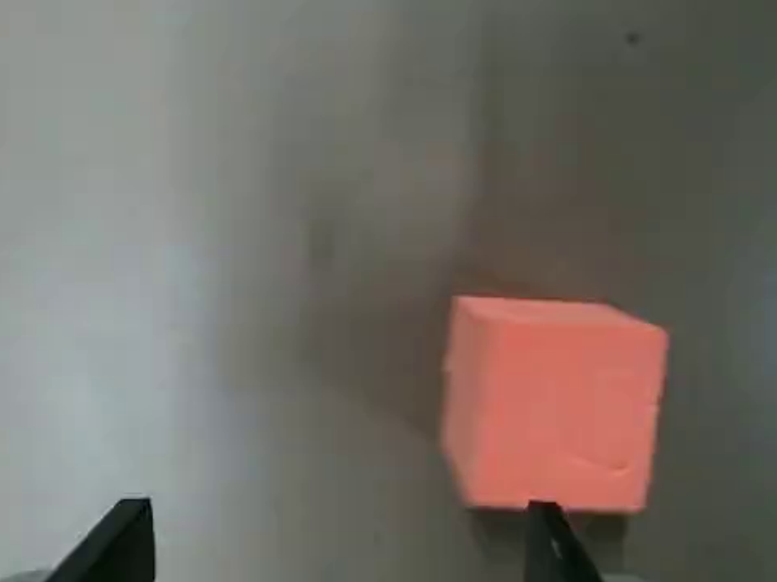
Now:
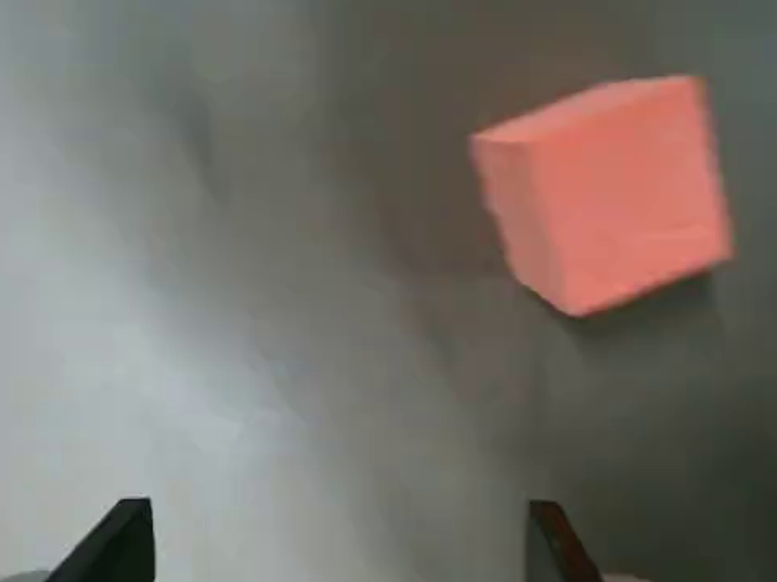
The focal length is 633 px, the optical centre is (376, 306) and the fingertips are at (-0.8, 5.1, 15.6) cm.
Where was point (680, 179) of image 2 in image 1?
[623, 418]
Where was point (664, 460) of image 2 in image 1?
out of view
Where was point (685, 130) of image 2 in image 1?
[643, 374]
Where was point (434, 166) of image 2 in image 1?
[410, 307]
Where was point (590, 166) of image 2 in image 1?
[543, 371]
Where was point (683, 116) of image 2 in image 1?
[647, 361]
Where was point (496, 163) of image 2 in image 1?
[465, 330]
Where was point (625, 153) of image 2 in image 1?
[579, 372]
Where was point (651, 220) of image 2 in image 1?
[580, 444]
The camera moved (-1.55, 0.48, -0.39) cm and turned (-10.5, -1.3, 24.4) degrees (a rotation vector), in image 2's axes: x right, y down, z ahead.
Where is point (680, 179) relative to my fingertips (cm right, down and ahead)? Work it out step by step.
Same point in image 1: (623, 418)
Lens distortion: small
Corrected for the turn = (623, 418) rotated by (10.5, 1.3, -24.4) degrees = (639, 189)
Shift in x = 639 - 680 = -41 px
Pixels from centre = 639 - 376 = 263 px
Depth = (focal length × move right - pixels from centre × move ahead) / shift = (633 × (-1.55) - 263 × (-0.39)) / (-41) = (-981.15 - (-102.57)) / (-41) = -878.58 / (-41) = 21.4 cm
Right of the camera = (x - centre x) × depth / focal length = (680 - 376) × 21.4 / 633 = 10.3 cm
Down from the camera = (y - centre y) × depth / focal length = (179 - 306) × 21.4 / 633 = -4.3 cm
From the fingertips = (right, down, depth) - fingertips = (10.3, -4.3, 21.4) - (-0.8, 5.1, 15.6) = (11.1, -9.4, 5.8) cm
Between the fingers? no
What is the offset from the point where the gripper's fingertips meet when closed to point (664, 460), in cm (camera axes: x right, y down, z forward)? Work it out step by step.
Same point in image 1: out of view, so can't triangulate
Depth ≈ 31.5 cm
Right of the camera ≈ 14.4 cm
Down from the camera ≈ 7.8 cm
From the fingertips = (right, down, depth) - fingertips = (14.4, 7.8, 31.5) - (-0.8, 5.1, 15.6) = (15.2, 2.7, 15.9) cm
Between the fingers? no
